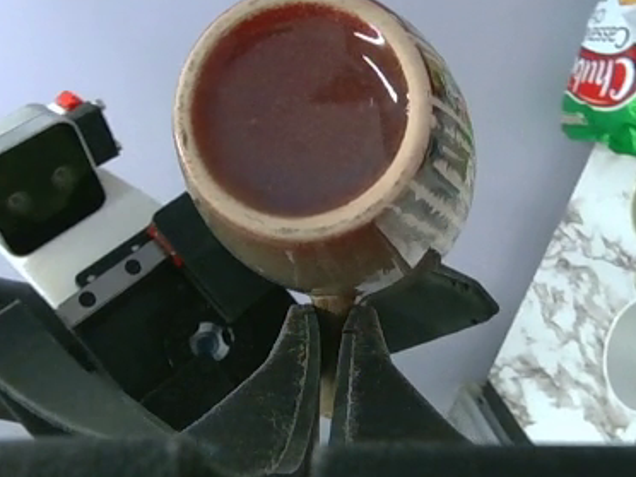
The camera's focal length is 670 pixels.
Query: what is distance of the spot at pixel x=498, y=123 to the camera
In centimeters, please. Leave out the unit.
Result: 74.1
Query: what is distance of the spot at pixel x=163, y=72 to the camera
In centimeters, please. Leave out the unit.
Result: 67.3
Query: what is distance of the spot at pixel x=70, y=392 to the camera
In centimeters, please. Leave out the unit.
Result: 20.5
